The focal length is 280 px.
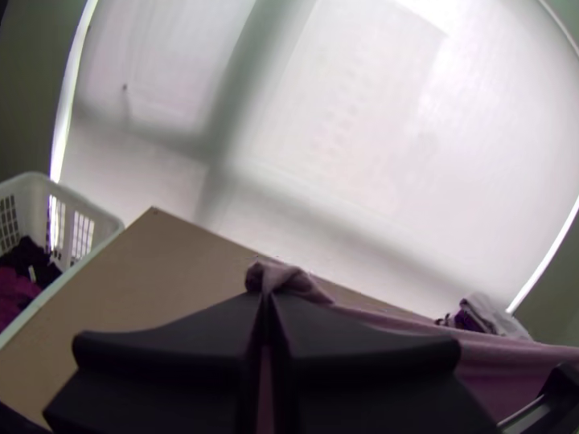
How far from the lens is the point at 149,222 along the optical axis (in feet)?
2.043

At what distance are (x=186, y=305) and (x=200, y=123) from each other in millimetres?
444

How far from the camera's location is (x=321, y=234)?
77.8cm

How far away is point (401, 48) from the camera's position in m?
0.562

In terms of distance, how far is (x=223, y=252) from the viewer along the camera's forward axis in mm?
653

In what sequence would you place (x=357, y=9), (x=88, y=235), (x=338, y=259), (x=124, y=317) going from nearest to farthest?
1. (x=124, y=317)
2. (x=357, y=9)
3. (x=88, y=235)
4. (x=338, y=259)

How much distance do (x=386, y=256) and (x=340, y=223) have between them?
18.9 cm

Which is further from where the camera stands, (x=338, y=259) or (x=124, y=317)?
(x=338, y=259)

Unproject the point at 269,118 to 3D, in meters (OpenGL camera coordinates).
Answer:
(-0.045, 0.242, -0.650)

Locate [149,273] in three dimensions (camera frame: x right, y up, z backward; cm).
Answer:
(-27.0, -11.1, -48.4)

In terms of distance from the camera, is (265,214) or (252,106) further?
(265,214)

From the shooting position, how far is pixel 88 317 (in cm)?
33.1

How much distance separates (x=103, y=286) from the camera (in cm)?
39.7

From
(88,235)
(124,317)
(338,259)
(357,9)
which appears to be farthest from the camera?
(338,259)

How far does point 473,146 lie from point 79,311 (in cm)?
99.5

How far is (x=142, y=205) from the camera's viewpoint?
74.1 cm

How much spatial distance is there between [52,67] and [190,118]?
541 millimetres

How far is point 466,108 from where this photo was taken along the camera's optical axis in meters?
0.614

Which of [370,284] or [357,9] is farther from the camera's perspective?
[370,284]

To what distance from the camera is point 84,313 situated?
33.1cm

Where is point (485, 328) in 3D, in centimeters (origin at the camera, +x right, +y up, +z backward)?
(54.7, -29.7, -57.7)

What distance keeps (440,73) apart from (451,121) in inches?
5.31

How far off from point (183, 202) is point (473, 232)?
0.914 metres
